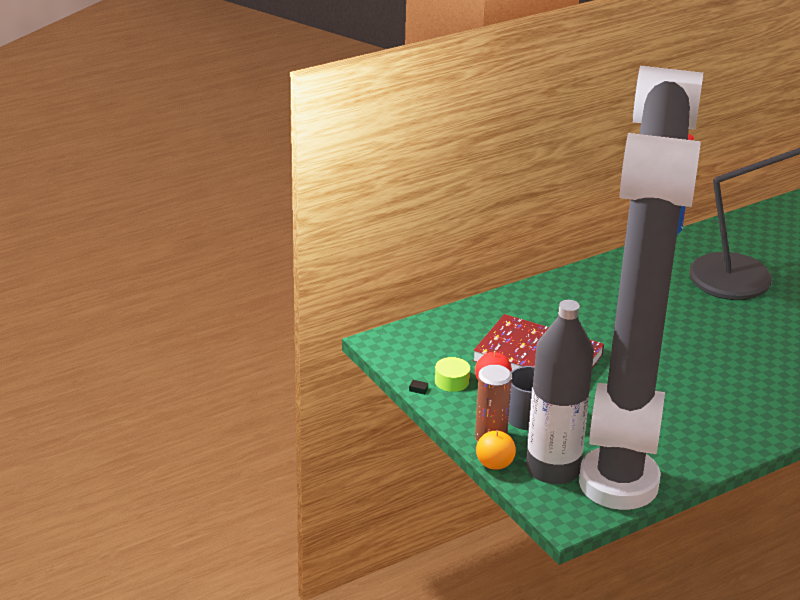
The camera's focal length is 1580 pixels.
> How far is point (122, 114) from me, looking through this camera?
About 5.22 m
> What is the depth value of the bottle at (560, 398)?
About 2.42 m
> What's the distance from my viewpoint to the cap at (452, 374)?
About 2.70 m
> What's the camera's distance to point (626, 329)?
About 2.35 m
